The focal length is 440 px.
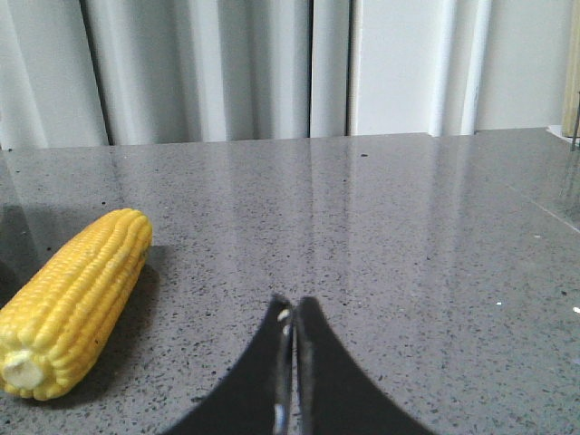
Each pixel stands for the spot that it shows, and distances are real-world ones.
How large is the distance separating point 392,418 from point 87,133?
26.72 inches

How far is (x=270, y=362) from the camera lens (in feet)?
0.270

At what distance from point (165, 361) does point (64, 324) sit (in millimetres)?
57

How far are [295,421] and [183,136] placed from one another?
2.152ft

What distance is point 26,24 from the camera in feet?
1.898

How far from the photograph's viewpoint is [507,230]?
376 mm

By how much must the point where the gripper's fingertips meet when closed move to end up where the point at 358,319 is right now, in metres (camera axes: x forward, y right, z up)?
(0.150, 0.038, -0.035)

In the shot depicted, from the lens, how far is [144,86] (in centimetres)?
63.8

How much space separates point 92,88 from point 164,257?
0.404 m

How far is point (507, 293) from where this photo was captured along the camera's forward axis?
29.1 cm

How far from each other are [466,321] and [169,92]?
553 mm

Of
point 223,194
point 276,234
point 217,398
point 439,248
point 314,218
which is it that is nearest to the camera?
point 217,398

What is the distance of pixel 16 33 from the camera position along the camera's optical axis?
583mm

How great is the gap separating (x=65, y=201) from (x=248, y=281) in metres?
0.255

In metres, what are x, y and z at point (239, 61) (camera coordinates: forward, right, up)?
(0.654, -0.079, 0.216)

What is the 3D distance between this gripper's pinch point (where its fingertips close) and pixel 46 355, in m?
0.141

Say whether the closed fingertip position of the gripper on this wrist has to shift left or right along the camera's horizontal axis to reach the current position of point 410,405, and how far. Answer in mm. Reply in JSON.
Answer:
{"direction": "right", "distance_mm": 54}

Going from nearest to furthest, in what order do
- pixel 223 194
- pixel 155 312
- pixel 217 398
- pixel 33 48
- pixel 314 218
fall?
pixel 217 398
pixel 155 312
pixel 314 218
pixel 223 194
pixel 33 48

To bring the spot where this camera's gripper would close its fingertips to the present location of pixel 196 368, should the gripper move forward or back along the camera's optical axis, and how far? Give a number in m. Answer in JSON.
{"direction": "forward", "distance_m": 0.115}

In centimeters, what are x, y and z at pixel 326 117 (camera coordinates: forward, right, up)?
(68.2, 5.1, 13.9)

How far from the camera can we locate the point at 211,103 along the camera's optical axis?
66.5cm

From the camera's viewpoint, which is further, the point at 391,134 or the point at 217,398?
the point at 391,134

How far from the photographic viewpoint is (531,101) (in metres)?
0.690

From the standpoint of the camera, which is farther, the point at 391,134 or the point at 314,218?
the point at 391,134

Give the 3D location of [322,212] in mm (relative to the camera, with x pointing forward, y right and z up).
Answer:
(418, 27, -4)

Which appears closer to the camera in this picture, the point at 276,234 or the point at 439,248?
the point at 439,248

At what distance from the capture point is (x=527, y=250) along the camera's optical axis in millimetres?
344
